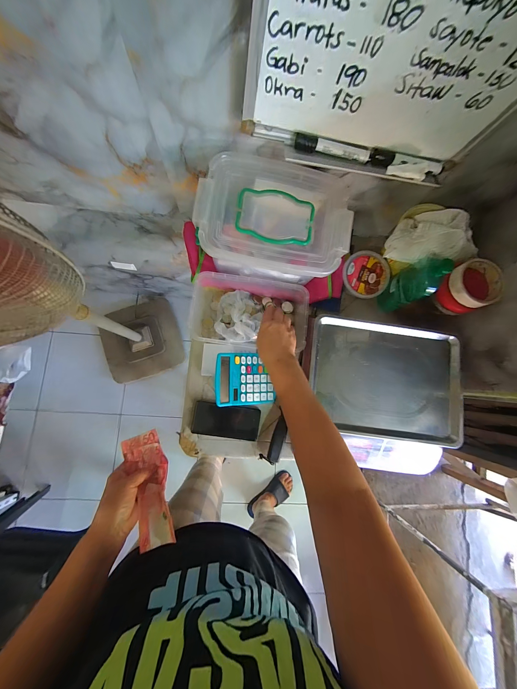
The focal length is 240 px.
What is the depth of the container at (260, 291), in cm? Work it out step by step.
Endpoints: (192, 303), (308, 320)
Physical size ≈ 27.7 cm
Size in pixels = √((308 − 192)² + (320 − 303)²) = 117 px
Depth = focal length × physical size ÷ size in pixels = 240 × 27.7 ÷ 117 = 56.8 cm
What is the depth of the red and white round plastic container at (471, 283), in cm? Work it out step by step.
Endpoints: (434, 294), (501, 294)
Physical size ≈ 13.5 cm
Size in pixels = 501 − 434 = 67 px
Depth = focal length × physical size ÷ size in pixels = 240 × 13.5 ÷ 67 = 48.4 cm
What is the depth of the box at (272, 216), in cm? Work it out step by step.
Endpoints: (192, 216), (353, 216)
Physical size ≈ 34.8 cm
Size in pixels = 353 − 192 = 161 px
Depth = focal length × physical size ÷ size in pixels = 240 × 34.8 ÷ 161 = 51.9 cm
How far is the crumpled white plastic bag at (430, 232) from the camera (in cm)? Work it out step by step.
Endpoints: (383, 253), (476, 248)
Physical size ≈ 19.8 cm
Size in pixels = √((476 − 383)² + (253 − 248)²) = 93 px
Depth = focal length × physical size ÷ size in pixels = 240 × 19.8 ÷ 93 = 51.1 cm
